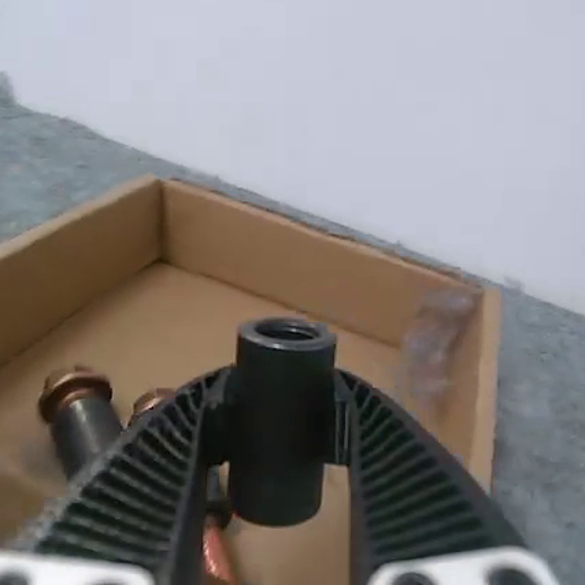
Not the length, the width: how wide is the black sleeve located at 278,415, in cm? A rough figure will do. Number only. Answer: 2
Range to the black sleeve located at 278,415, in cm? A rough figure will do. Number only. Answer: 11
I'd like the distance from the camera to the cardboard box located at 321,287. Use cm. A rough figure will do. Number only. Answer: 26
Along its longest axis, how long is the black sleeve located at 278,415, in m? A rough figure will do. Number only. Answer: 0.04
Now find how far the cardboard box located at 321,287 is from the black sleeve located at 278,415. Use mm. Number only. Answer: 156
